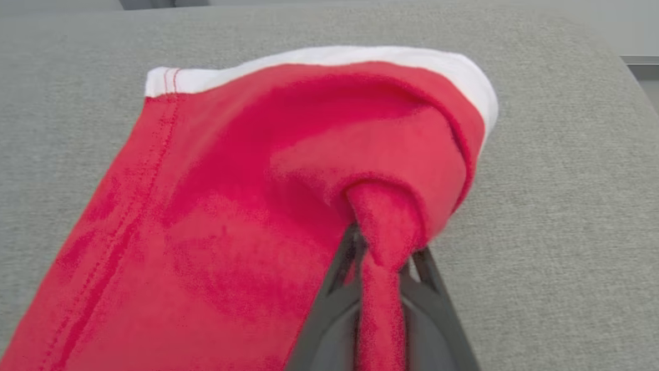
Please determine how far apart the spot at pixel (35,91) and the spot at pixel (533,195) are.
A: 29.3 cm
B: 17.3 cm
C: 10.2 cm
A
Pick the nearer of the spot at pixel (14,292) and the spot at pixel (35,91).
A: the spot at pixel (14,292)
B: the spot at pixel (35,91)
A
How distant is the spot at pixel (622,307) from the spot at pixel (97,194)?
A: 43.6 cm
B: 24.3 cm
B
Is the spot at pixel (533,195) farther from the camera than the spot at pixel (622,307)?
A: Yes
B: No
A
